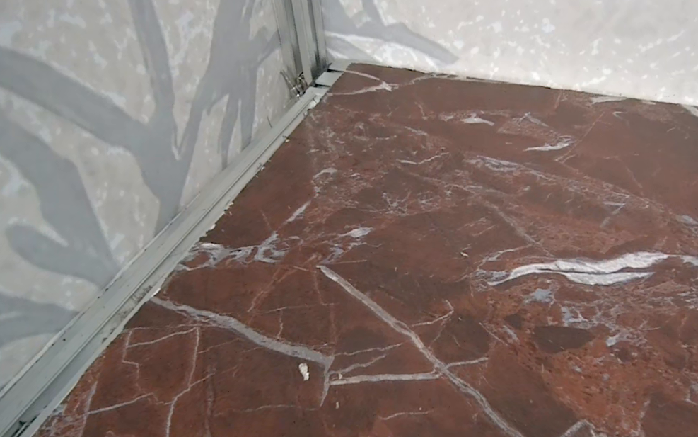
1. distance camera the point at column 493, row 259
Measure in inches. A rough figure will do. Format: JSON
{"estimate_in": 10}
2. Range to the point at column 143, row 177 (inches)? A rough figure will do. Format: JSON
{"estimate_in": 14}
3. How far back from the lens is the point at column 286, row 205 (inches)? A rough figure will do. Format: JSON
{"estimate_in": 12}
